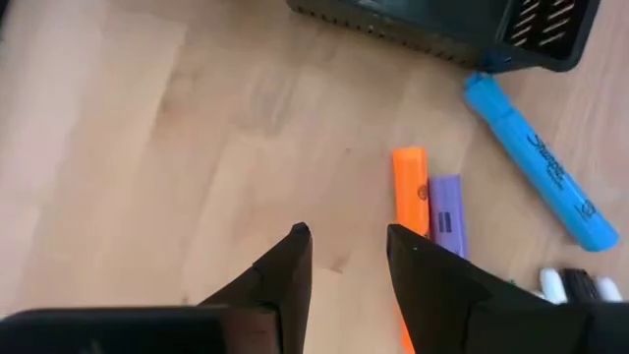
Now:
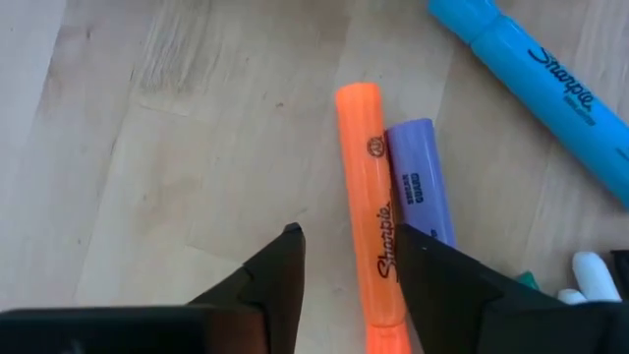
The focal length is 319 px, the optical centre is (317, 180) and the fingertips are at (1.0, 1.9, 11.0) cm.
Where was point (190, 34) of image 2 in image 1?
[280, 90]
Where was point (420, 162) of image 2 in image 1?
[451, 205]
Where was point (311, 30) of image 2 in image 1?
[374, 98]
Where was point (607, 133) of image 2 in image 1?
[570, 195]
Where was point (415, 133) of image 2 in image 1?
[448, 184]
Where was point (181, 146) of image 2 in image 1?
[269, 174]
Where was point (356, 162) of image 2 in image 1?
[408, 202]
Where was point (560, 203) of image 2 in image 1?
[536, 236]
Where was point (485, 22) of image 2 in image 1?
[501, 112]
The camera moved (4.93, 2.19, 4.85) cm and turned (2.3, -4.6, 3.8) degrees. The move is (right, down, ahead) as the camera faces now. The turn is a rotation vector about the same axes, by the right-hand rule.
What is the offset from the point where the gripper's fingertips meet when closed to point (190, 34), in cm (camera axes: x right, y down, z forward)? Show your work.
Same point in image 1: (280, 90)
Lens distortion: small
With the camera's turn undone = (280, 90) rotated by (-2.3, 4.6, -3.8) degrees = (301, 106)
Shift in x = 301 - 190 = 111 px
Pixels from centre = 301 - 317 = -16 px
Depth = (focal length * move right - pixels from centre * move ahead) / shift = (319 * 4.93 - (-16) * 4.85) / 111 = (1572.67 - (-77.6)) / 111 = 1650.27 / 111 = 14.9 cm
Right of the camera = (x - centre x) * depth / focal length = (190 - 317) * 14.9 / 319 = -5.9 cm
Down from the camera = (y - centre y) * depth / focal length = (34 - 180) * 14.9 / 319 = -6.8 cm
Offset = (right, down, depth) - fingertips = (-5.9, -6.8, 14.9) - (1.0, 1.9, 11.0) = (-6.9, -8.7, 3.9) cm
Between the fingers? no
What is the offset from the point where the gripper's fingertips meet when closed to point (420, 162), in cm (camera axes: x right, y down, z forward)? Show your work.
Same point in image 1: (451, 205)
Lens distortion: small
With the camera's turn undone = (451, 205) rotated by (-2.3, 4.6, -3.8) degrees = (485, 209)
Shift in x = 485 - 420 = 65 px
Pixels from centre = 485 - 317 = 168 px
Depth = (focal length * move right - pixels from centre * move ahead) / shift = (319 * 4.93 - 168 * 4.85) / 65 = (1572.67 - 814.8) / 65 = 757.87 / 65 = 11.7 cm
Right of the camera = (x - centre x) * depth / focal length = (420 - 317) * 11.7 / 319 = 3.8 cm
Down from the camera = (y - centre y) * depth / focal length = (162 - 180) * 11.7 / 319 = -0.7 cm
Offset = (right, down, depth) - fingertips = (3.8, -0.7, 11.7) - (1.0, 1.9, 11.0) = (2.8, -2.6, 0.7) cm
Between the fingers? no
